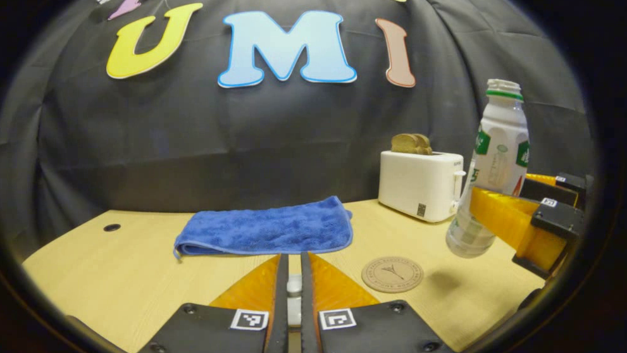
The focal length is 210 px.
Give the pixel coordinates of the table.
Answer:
(125,264)

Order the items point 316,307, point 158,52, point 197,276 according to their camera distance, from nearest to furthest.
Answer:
point 316,307 → point 197,276 → point 158,52

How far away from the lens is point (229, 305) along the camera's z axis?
0.231 feet

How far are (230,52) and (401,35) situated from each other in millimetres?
683

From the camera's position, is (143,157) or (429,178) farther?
(143,157)

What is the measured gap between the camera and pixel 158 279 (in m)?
0.224

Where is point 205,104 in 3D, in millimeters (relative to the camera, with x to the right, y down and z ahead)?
(-305, -233, 493)

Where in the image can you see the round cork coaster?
(392, 274)

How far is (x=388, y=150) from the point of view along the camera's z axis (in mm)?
664

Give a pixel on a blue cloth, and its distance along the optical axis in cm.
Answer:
(265, 229), 40.2 cm

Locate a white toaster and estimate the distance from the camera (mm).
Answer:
[421, 185], 448 mm

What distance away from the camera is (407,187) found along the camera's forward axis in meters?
0.499

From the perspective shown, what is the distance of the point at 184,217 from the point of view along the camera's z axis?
518 millimetres

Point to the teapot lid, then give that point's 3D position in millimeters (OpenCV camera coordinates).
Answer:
[294,289], at (-9, 70, 95)

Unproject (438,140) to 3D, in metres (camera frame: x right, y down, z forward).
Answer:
(0.522, -0.161, 0.715)

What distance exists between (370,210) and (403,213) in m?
0.102

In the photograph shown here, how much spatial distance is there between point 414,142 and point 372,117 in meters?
0.191

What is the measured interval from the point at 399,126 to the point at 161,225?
2.766ft

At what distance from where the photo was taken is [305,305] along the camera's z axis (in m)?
0.077

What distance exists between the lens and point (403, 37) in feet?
1.948

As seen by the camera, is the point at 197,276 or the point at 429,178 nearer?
the point at 197,276

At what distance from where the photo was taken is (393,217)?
1.704ft
